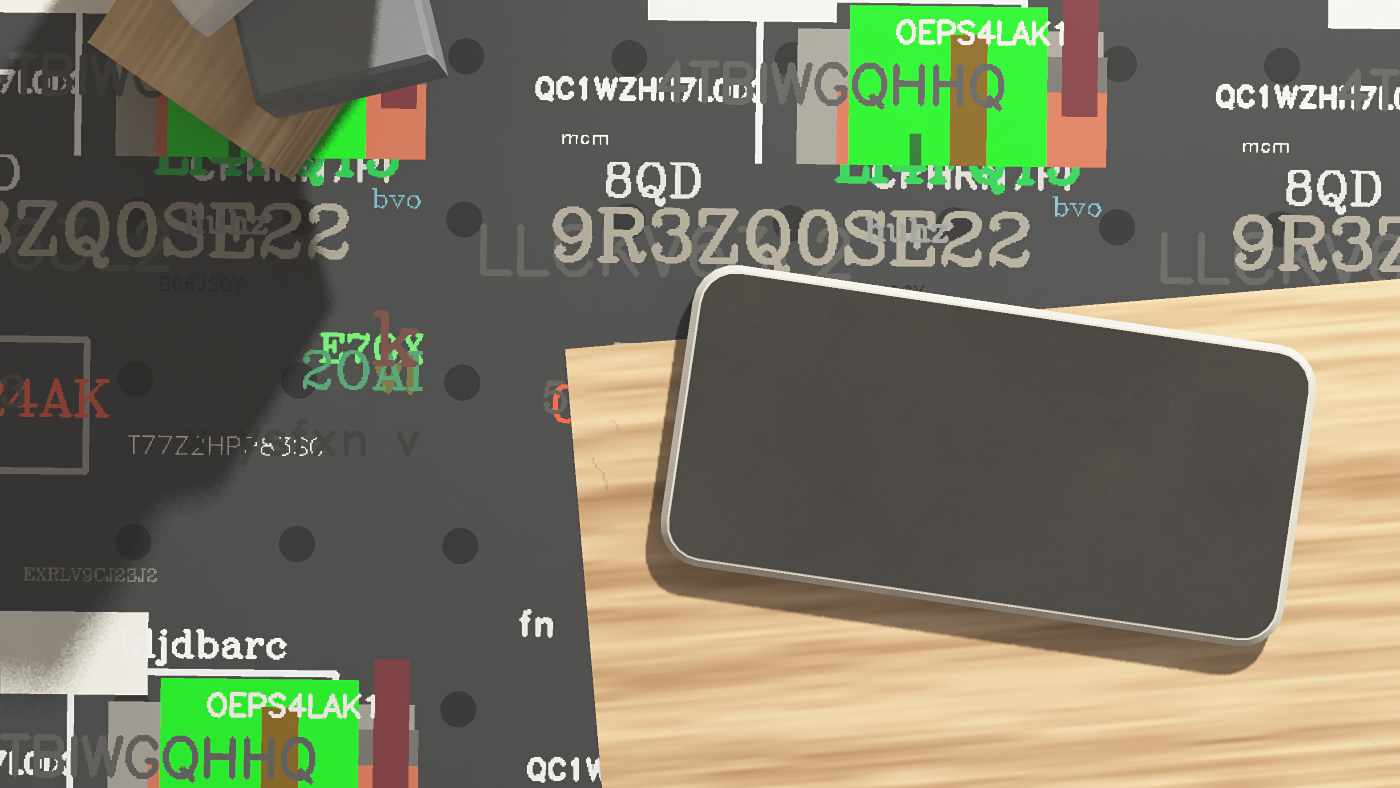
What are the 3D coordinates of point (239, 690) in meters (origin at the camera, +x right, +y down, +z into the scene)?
(-0.108, 0.070, 0.849)

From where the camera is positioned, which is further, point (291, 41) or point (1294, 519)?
point (1294, 519)

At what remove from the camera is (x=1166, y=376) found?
0.841m

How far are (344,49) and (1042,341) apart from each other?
0.185 meters

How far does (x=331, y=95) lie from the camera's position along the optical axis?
78.1 cm

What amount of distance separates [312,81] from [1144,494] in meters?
0.221

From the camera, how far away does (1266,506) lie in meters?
0.841

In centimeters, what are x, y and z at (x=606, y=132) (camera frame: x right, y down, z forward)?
(-2.2, -6.2, 85.0)

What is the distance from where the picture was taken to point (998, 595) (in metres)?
0.841

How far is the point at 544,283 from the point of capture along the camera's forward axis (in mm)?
850

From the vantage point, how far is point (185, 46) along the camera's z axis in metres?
0.803

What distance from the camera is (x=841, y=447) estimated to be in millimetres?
841

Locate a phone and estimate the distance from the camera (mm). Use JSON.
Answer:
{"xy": [988, 455], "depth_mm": 841}

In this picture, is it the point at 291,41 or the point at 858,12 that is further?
the point at 858,12

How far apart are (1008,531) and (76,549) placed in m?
0.219

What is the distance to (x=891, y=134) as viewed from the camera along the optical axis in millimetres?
850

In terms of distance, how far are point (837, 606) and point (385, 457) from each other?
11.2 centimetres
